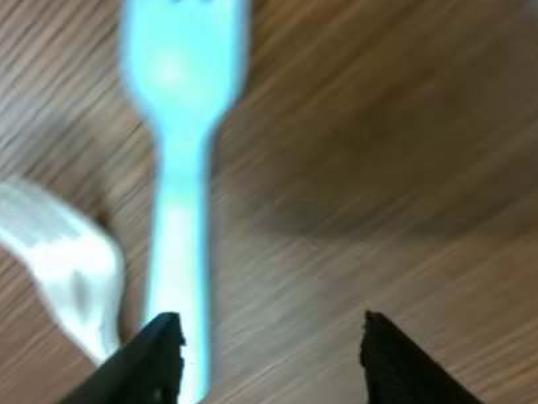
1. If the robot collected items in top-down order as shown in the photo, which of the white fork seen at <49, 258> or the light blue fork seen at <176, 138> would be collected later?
the white fork
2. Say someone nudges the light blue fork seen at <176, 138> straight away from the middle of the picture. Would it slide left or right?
left
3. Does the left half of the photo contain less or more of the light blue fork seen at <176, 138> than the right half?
more
